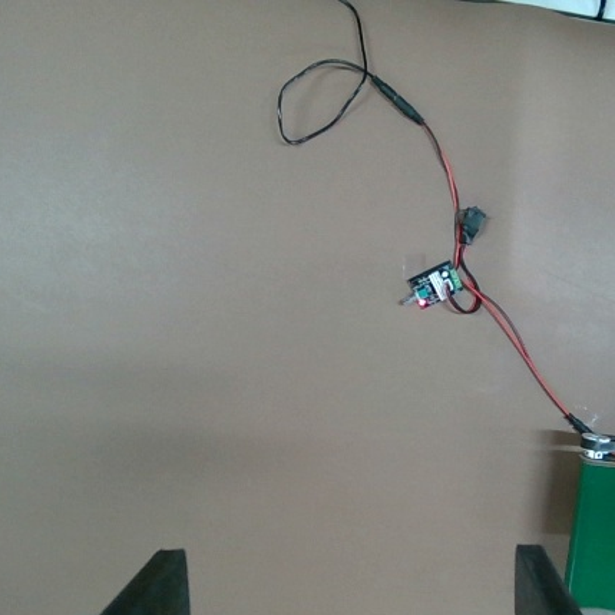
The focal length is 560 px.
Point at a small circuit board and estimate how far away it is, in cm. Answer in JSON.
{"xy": [437, 283], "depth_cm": 58.6}
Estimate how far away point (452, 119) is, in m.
0.582
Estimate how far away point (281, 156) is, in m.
0.577
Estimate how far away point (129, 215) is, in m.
0.574
